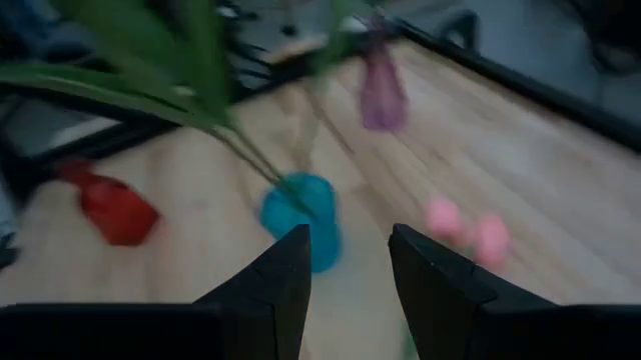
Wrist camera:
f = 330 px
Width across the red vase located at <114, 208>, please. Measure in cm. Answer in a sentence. Width-wise, the red vase located at <114, 208> comes in at 5.3cm.
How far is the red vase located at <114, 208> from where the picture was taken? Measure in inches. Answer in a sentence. The estimated depth of the red vase located at <114, 208> from the camera is 14.5in.
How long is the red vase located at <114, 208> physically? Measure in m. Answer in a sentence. Along its longest axis, the red vase located at <114, 208> measures 0.115m.
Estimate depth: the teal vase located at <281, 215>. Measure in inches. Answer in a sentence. The range from the camera to the teal vase located at <281, 215> is 10.6in.
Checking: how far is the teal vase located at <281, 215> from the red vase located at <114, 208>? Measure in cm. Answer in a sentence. The direct distance between the teal vase located at <281, 215> and the red vase located at <114, 208> works out to 22.7cm.
